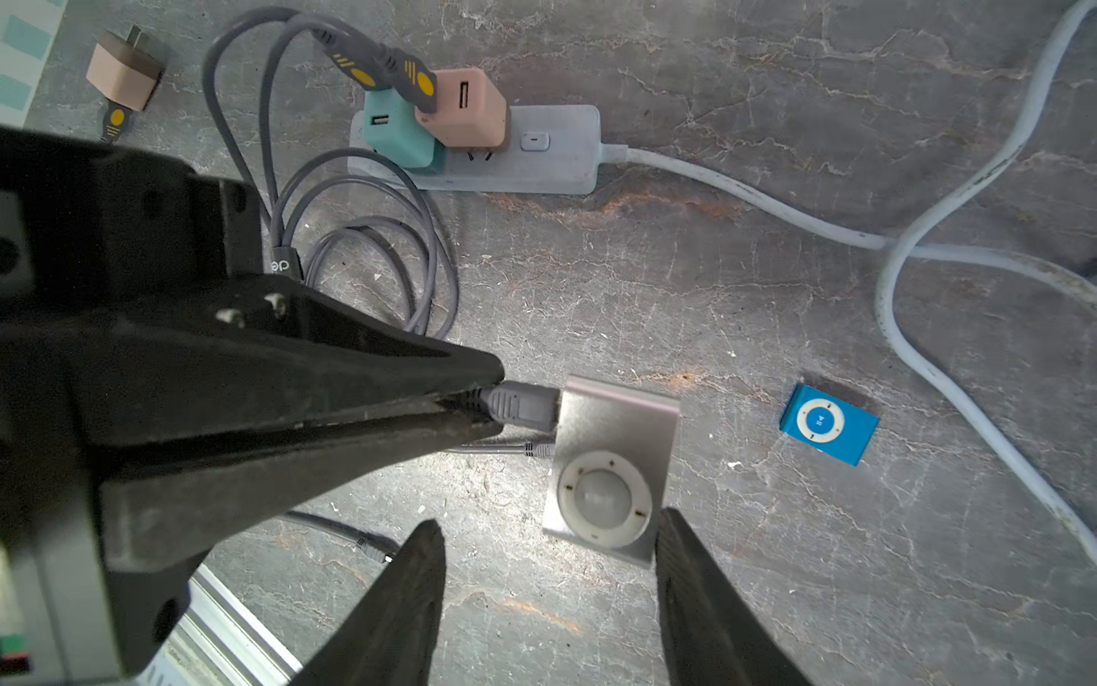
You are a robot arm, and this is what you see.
The real-world width of the blue player is close to 28 mm.
Checking the blue player against the loose pink adapter, the farther from the camera turns out to be the loose pink adapter.
